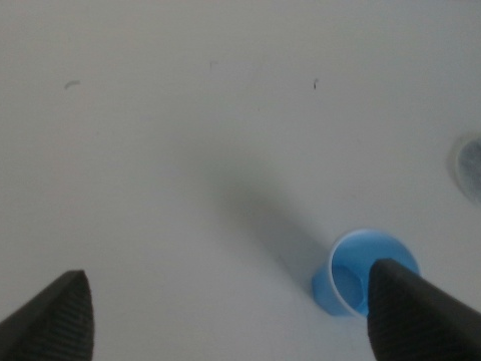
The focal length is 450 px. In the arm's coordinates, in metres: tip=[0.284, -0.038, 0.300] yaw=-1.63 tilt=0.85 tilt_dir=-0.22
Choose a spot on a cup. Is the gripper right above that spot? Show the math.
Cup: pixel (359, 281)
Going straight down, the gripper lands: below the image
Offset right in the image ≈ 0.161 m
Offset up in the image ≈ 0.072 m
Image right, in the arm's axes = (cos(yaw), sin(yaw)) = (cos(-1.63), sin(-1.63)) = (-0.059, -0.998)
Image up, in the arm's axes = (-sin(yaw), cos(yaw)) = (0.998, -0.059)
Move = offset right × image right + offset up × image up = 0.161 × (-0.059, -0.998) + 0.072 × (0.998, -0.059) = (0.062, -0.165) m
Target = tip + move = (0.284, -0.038) + (0.062, -0.165) = (0.346, -0.203) m
Length of the move = √(0.062² + (-0.165)²) = 0.176 m
Lined up (within 0.02 m)? 0.176 ≥ 0.02, so no
